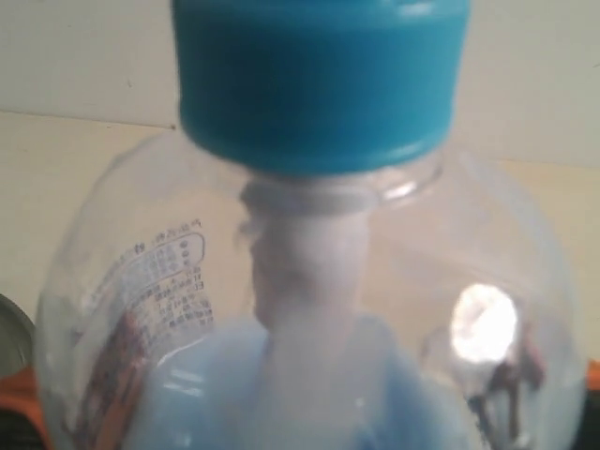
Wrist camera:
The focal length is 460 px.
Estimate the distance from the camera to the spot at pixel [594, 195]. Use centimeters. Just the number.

40.9

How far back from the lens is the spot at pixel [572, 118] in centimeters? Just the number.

43.1

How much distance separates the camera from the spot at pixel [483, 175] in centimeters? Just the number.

43.5

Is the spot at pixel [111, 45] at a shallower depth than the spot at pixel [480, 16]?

No.

